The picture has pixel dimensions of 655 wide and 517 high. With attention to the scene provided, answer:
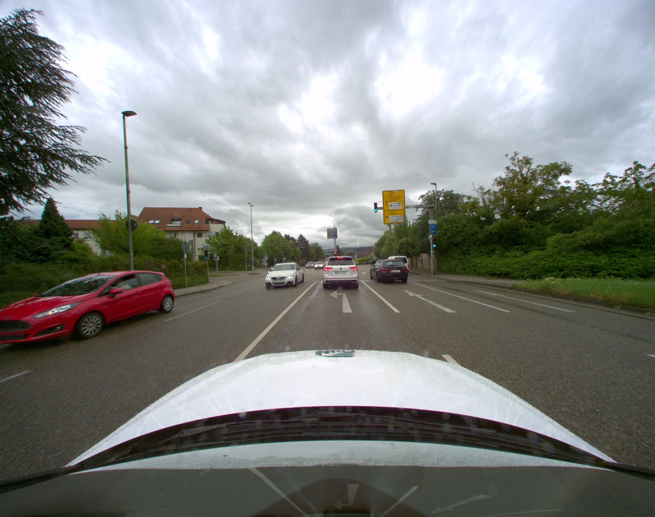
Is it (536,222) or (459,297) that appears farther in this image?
(536,222)

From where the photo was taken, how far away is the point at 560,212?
18394mm

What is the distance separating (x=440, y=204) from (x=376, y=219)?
883 cm

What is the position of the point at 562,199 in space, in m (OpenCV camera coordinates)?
(15.26, -3.78, 16.22)

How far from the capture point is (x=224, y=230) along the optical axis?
49.9 meters

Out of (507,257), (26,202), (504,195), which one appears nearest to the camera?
(26,202)

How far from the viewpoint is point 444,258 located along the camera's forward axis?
74.5 feet

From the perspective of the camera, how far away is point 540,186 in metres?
16.0

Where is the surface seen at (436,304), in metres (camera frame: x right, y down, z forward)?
(3.36, 1.50, 7.91)

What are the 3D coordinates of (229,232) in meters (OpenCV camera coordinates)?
(-20.55, -4.83, 49.02)

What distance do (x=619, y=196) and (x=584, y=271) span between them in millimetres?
4904

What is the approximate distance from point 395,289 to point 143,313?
382 inches

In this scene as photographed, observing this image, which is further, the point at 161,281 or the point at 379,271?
the point at 379,271

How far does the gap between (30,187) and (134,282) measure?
609 cm

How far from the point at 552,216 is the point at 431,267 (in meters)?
10.8

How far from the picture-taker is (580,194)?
624 inches

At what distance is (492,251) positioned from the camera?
19011mm

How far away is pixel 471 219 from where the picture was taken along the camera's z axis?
69.2 ft

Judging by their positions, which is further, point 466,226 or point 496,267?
point 466,226

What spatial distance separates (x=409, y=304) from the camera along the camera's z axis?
7858 millimetres

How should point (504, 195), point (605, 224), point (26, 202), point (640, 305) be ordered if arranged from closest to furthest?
point (640, 305) < point (26, 202) < point (605, 224) < point (504, 195)

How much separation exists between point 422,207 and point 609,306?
18.3m

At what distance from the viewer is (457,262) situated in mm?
20260
